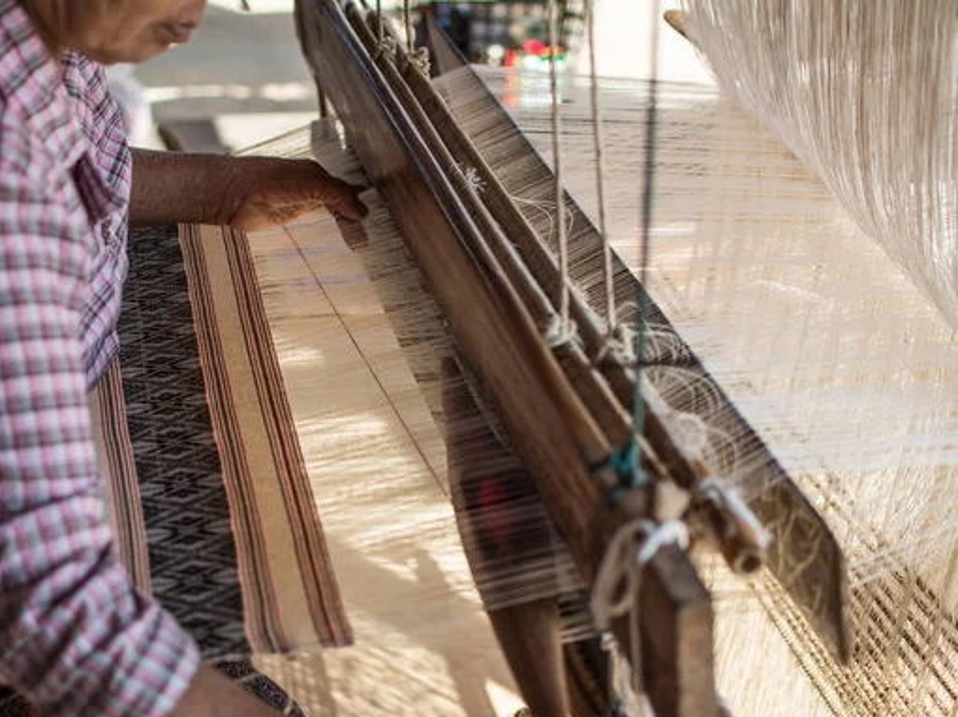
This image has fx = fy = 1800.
So how far is the wooden beam near 780,498 from the spot at 337,533 (feet)? Number only.
2.2
Assess if the spot at 27,357 is at a larger distance from the camera than the spot at 243,554. Answer yes or no.
No.
How much distance separates the camera from the spot at 66,618 (feet)? Number only.
7.4
Tell me the distance between the camera and the wooden beam near 780,498. Report lengths in feet. Number only.
8.0
How far away does the spot at 337,533 sit from the point where this was shot (feet)? Number only.
8.8
Find the real distance, not the image one, between the spot at 27,357 and the spot at 66,618. Report lengths in feet. Number only.
1.1
